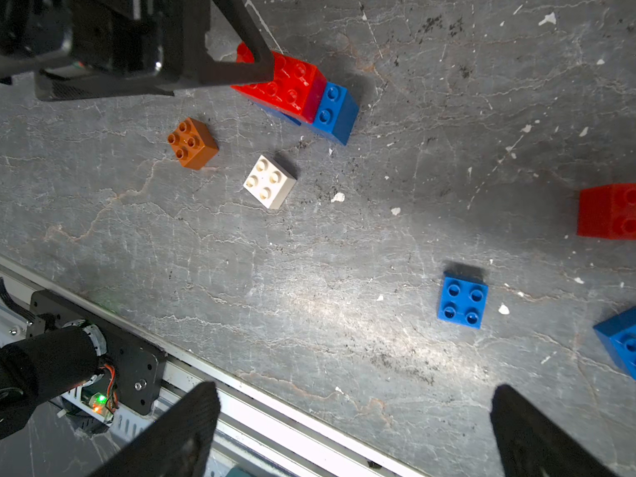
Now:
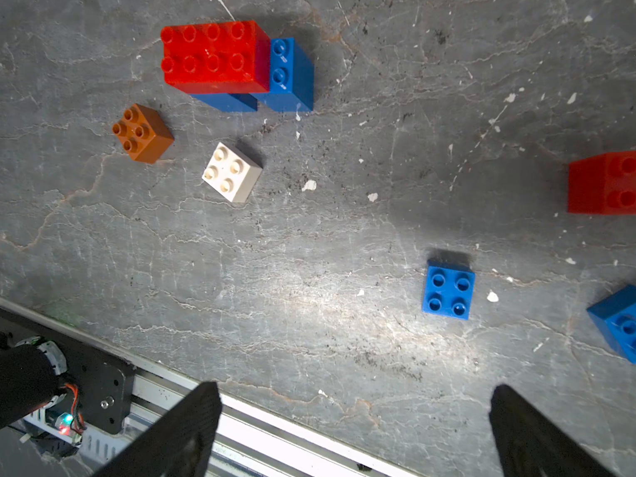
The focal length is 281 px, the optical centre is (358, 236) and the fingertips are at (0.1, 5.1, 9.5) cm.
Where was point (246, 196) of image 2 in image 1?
[280, 204]
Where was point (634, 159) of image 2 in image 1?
out of view
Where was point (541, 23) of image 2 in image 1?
[557, 64]
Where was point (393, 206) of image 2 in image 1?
[414, 220]
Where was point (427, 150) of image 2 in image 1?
[448, 171]
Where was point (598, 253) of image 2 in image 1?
[605, 274]
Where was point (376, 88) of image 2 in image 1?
[404, 113]
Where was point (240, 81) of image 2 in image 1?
[289, 110]
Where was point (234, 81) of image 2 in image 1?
[284, 109]
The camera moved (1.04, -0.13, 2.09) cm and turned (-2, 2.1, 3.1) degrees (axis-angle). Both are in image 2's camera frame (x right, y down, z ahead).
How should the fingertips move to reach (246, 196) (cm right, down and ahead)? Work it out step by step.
Match in image 1: (280, 204)
Lens distortion: small
Corrected for the turn = (280, 204) rotated by (2, -2.1, -3.1) degrees = (267, 198)
Disparity in x = 267 − 246 = 21 px
Pixels from centre = 267 − 358 = -91 px
Depth = (focal length × move right − pixels from centre × move ahead) ÷ disparity = (281 × 1.04 − (-91) × 2.09) ÷ 21 = (292.24 − (-190.19)) ÷ 21 = 482.43 ÷ 21 = 23.0 cm
Right of the camera ≈ -9.2 cm
Down from the camera ≈ -3.1 cm
Offset = (right, down, depth) − fingertips = (-9.2, -3.1, 23.0) − (0.1, 5.1, 9.5) = (-9.3, -8.2, 13.5) cm
Between the fingers? no
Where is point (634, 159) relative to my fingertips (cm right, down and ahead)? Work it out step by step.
Match in image 1: out of view, so can't triangulate
Depth ≈ 14.7 cm
Right of the camera ≈ 14.5 cm
Down from the camera ≈ -3.8 cm
Offset = (right, down, depth) − fingertips = (14.5, -3.8, 14.7) − (0.1, 5.1, 9.5) = (14.4, -8.9, 5.2) cm
Between the fingers? no
